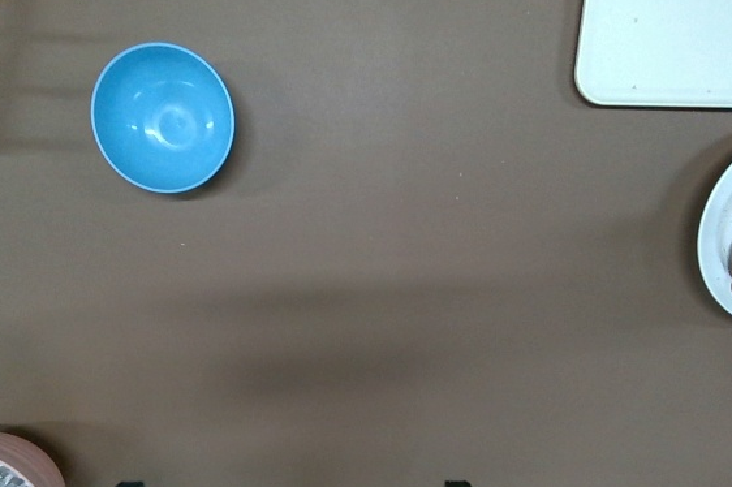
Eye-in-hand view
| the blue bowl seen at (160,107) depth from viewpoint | 50.3 cm |
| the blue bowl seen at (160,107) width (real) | 13.1 cm |
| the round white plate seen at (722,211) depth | 52.3 cm |
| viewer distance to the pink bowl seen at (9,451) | 53.5 cm |
